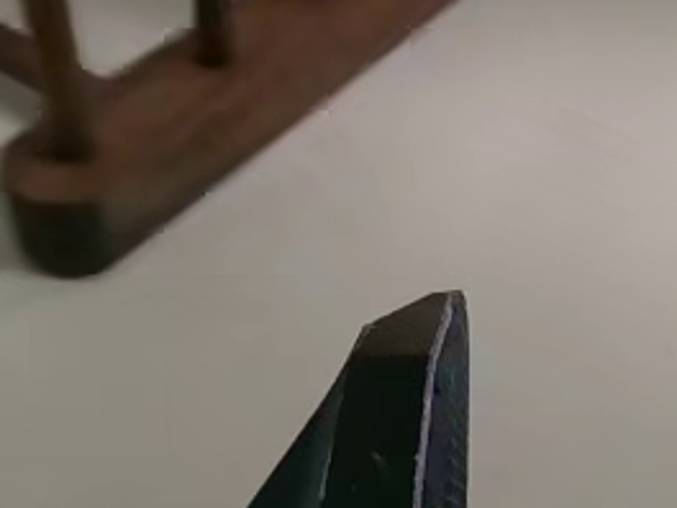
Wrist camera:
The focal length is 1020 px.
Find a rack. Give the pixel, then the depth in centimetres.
(265, 80), 21.6 cm

